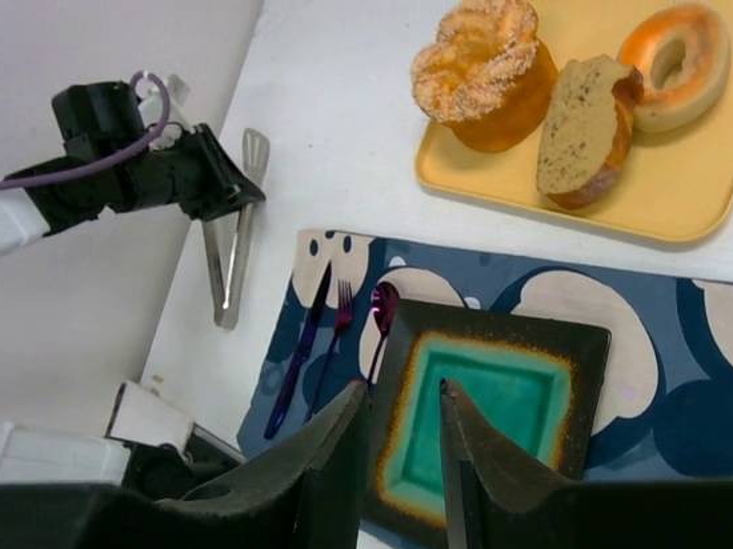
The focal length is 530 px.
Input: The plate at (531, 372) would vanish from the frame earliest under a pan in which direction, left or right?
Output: left
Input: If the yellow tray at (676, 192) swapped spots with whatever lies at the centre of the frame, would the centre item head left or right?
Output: right
